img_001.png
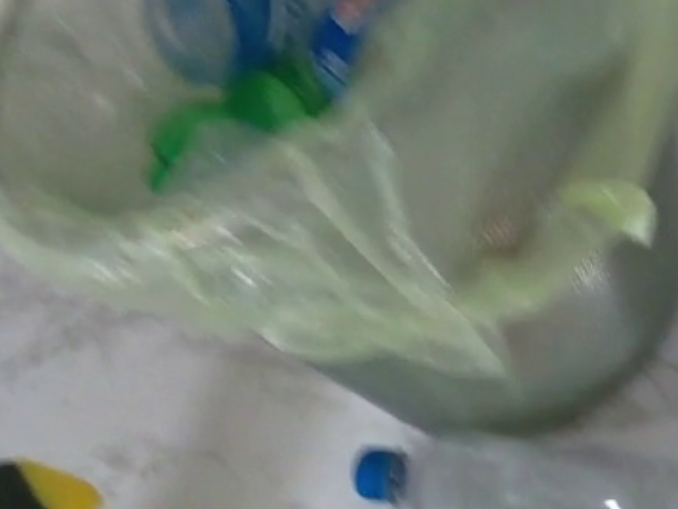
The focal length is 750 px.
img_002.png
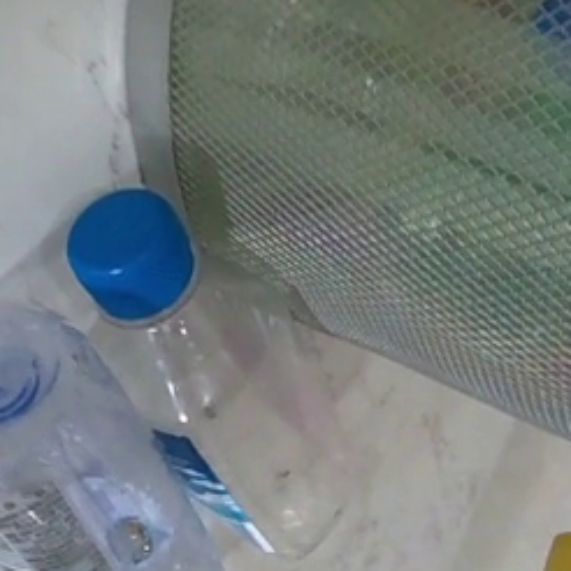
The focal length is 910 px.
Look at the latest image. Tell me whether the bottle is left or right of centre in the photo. Left
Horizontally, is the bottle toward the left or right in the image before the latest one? Right
